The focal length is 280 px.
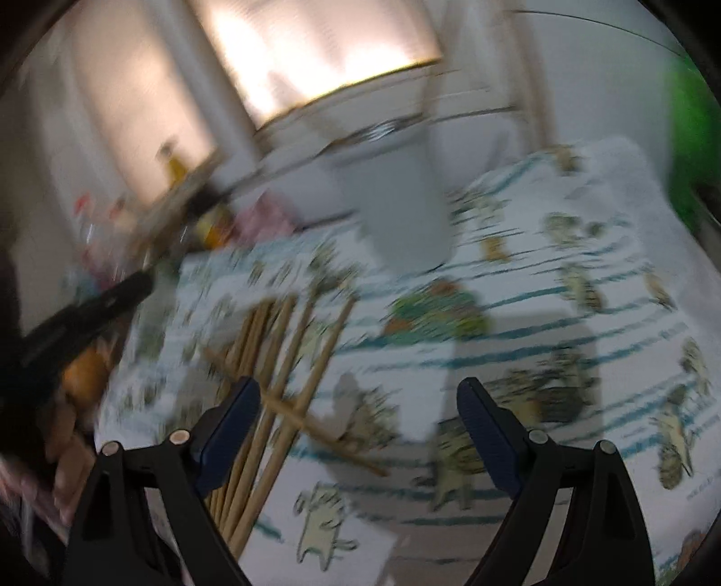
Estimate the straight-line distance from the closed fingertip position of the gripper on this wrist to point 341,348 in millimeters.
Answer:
74

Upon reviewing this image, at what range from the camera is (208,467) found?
0.198ft

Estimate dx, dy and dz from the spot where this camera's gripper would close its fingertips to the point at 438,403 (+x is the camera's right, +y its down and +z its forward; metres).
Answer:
(0.043, 0.018, 0.013)

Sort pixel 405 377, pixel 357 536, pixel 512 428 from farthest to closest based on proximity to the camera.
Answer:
pixel 405 377
pixel 357 536
pixel 512 428

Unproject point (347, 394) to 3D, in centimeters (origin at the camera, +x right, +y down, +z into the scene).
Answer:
(-0.7, 5.8, 17.1)

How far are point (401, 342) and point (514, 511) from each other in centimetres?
14.4

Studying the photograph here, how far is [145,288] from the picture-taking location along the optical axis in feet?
0.516

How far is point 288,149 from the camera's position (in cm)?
34.6

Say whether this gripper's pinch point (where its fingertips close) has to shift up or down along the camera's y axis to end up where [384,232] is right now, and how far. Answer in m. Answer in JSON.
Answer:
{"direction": "up", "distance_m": 0.091}

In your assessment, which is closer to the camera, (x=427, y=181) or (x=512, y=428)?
(x=512, y=428)

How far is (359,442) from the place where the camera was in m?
0.143

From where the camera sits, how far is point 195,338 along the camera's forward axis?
30.4cm

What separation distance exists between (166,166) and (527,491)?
1.671 ft

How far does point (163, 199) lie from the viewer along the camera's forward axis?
474mm

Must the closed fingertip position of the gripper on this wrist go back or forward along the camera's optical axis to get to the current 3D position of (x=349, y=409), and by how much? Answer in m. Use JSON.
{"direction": "forward", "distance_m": 0.032}

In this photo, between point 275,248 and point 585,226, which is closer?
point 585,226

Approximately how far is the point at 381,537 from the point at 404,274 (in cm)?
19.4

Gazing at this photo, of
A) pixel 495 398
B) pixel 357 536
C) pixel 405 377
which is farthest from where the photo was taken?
pixel 405 377

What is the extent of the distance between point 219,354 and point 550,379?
0.943 ft

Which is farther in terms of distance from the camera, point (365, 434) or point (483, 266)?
point (483, 266)

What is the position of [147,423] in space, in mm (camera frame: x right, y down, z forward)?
(-240, 136, 224)

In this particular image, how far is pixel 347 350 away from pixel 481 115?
0.303 m

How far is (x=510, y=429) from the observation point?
0.231 ft

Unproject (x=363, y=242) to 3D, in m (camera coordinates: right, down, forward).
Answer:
(0.006, -0.068, 0.299)

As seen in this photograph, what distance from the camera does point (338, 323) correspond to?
8.77 inches

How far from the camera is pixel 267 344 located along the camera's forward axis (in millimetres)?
240

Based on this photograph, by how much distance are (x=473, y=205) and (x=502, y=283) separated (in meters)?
0.112
